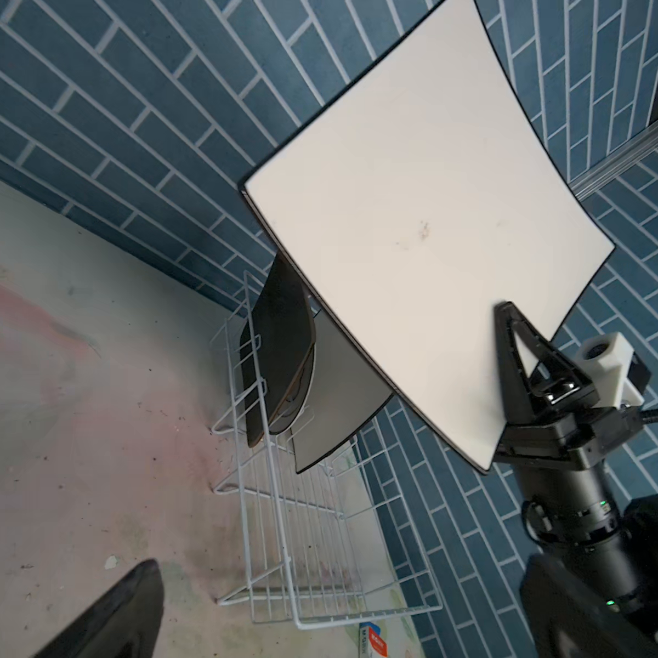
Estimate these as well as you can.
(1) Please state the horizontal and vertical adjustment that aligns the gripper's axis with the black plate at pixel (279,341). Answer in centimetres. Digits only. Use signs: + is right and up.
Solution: [-7.2, -10.1]
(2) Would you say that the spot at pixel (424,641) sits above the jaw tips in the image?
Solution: no
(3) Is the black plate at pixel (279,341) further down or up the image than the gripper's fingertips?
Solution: up
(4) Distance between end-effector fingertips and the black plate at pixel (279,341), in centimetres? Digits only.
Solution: 38.3
